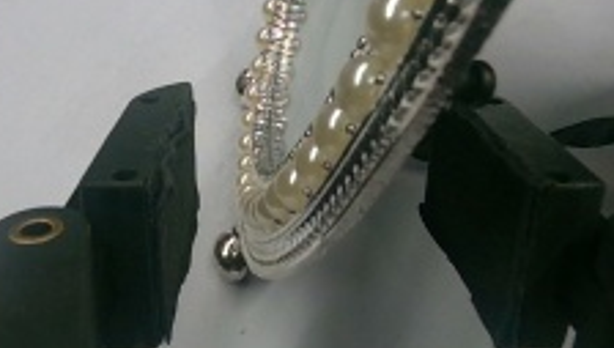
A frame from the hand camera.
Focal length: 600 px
1. Not the pixel distance, the real one: how far is the point at [604, 247] from the point at [250, 343]?
A. 27 millimeters
B. 47 millimeters
C. 16 millimeters
D. 82 millimeters
D.
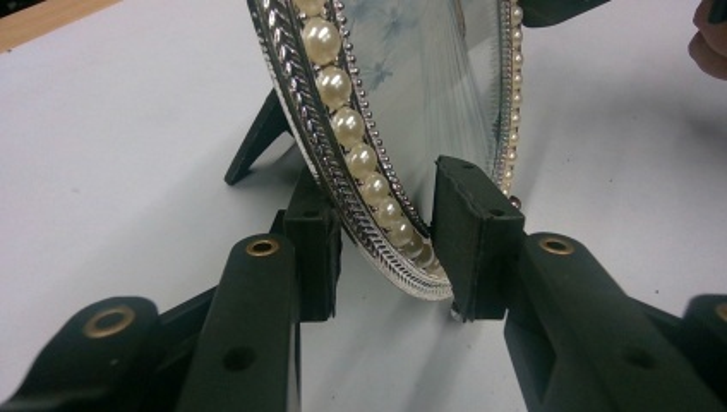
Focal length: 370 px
2. Not the pixel distance, the real one: how far is the point at [43, 76] from the point at [549, 50]?
A. 342 millimeters
B. 169 millimeters
A.
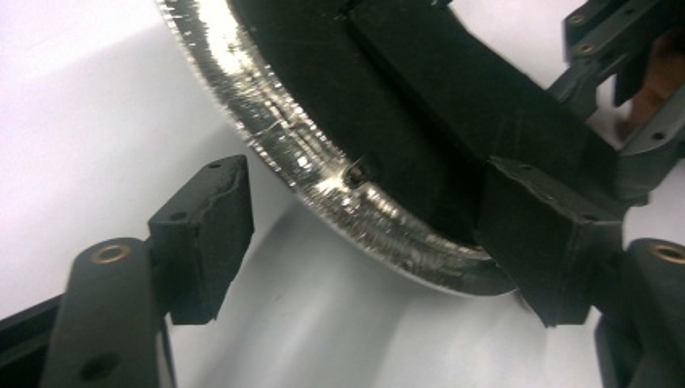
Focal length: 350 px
3. Not the pixel distance, the real one: how far is the point at [474, 185] from the point at [343, 285]?
A. 52 millimeters
B. 25 millimeters
C. 109 millimeters
A.
